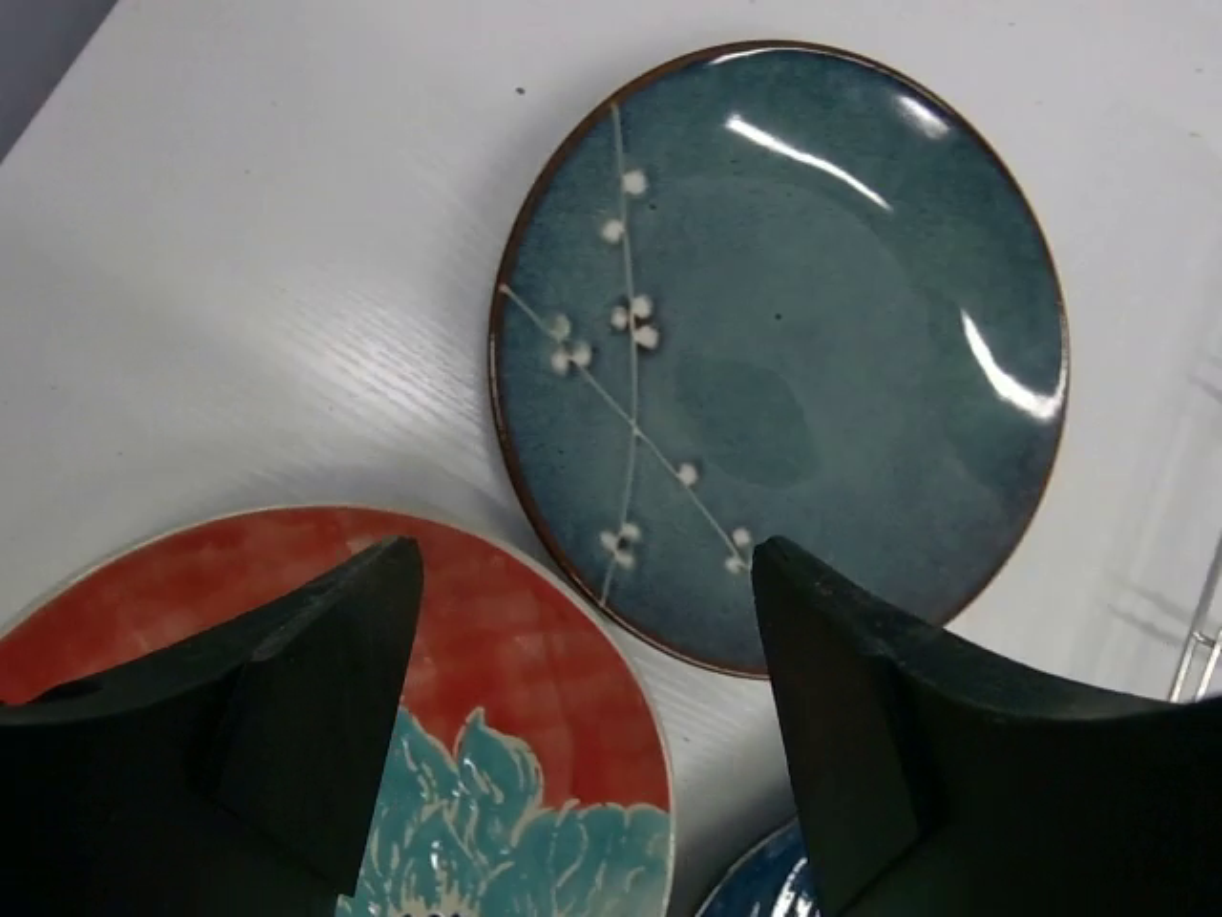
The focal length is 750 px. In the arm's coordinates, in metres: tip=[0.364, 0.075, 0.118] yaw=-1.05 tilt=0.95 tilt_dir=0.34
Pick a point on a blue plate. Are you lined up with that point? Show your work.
Blue plate: pixel (766, 883)
Spot straight below the gripper: (533, 532)
Error right in the picture ≈ 0.079 m
Error up in the picture ≈ -0.118 m
Picture right, in the arm's axes = (cos(yaw), sin(yaw)) = (cos(-1.05), sin(-1.05)) = (0.498, -0.867)
Picture up, in the arm's axes = (-sin(yaw), cos(yaw)) = (0.867, 0.498)
Move = error right × picture right + error up × picture up = 0.079 × (0.498, -0.867) + (-0.118) × (0.867, 0.498) = (-0.063, -0.127) m
New position = tip + move = (0.364, 0.075) + (-0.063, -0.127) = (0.301, -0.052) m
Length of the move = √((-0.063)² + (-0.127)²) = 0.142 m
Lined up (within 0.02 m)? 0.142 ≥ 0.02, so no
